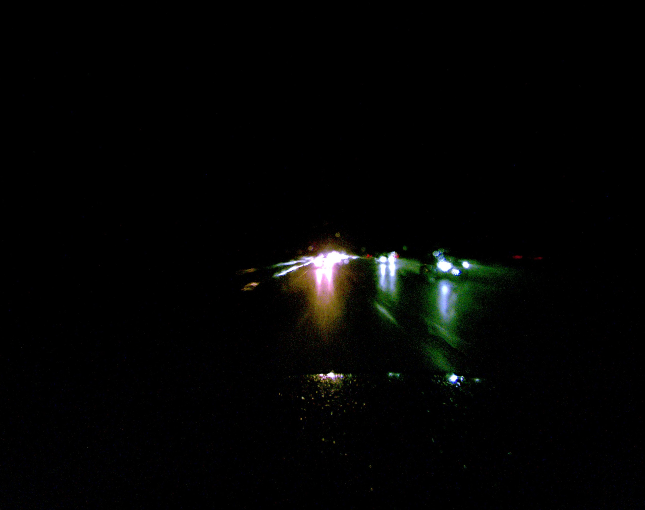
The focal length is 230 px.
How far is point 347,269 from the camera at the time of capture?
25871 millimetres

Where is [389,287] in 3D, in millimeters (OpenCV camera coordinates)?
(3217, 1457, 11131)

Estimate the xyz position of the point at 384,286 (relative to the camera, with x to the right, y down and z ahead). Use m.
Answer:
(3.07, 1.47, 11.49)

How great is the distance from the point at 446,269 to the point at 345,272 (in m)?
8.66

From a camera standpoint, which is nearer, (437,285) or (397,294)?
(397,294)

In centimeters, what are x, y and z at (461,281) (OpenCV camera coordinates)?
(770, 131, 1267)

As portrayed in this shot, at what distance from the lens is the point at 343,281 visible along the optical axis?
1402 cm

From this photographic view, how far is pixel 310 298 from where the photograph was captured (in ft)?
28.9

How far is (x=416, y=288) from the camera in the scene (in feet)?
34.0

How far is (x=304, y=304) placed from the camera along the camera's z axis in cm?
783

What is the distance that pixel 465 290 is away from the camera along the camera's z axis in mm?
9643

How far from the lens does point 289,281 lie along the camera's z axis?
14.9 m

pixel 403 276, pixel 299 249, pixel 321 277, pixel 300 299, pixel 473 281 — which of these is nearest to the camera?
pixel 300 299

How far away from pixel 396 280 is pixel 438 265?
3542 millimetres

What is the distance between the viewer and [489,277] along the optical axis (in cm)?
1390

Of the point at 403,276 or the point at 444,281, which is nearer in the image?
the point at 444,281

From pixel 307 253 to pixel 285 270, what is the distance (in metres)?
50.4

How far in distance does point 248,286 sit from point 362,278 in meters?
7.33

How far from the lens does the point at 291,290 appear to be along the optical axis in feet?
36.7

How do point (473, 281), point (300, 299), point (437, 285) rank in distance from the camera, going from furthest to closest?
point (473, 281) > point (437, 285) > point (300, 299)

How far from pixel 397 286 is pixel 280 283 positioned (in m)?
7.01

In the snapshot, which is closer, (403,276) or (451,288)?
(451,288)

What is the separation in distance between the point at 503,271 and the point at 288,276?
55.3 ft
